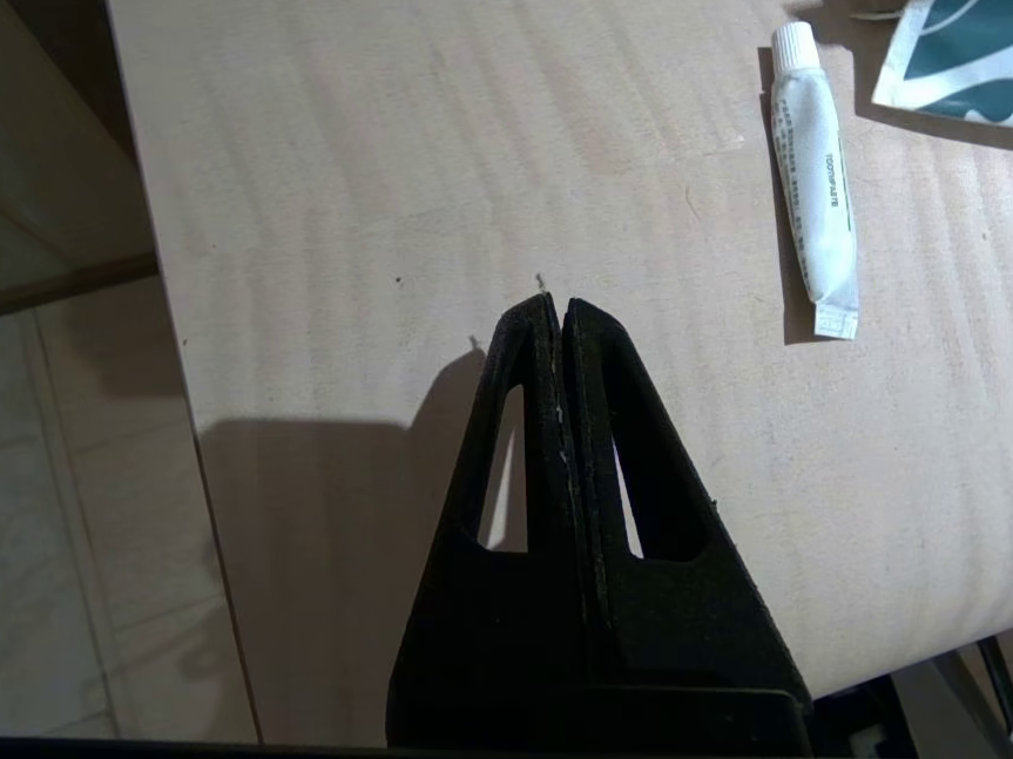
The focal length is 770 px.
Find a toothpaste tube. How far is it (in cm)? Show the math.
Position in the image: (817, 190)
Endpoints: (788, 23), (839, 339)
Apparent span = √((839 − 788)² + (339 − 23)²) = 320 px
Physical span ≈ 7.5 cm
Depth = focal length × physical span ÷ apparent span = 770 × 7.5 ÷ 320 = 18.0 cm
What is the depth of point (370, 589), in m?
0.151
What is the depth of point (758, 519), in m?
0.165
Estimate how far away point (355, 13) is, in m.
0.171
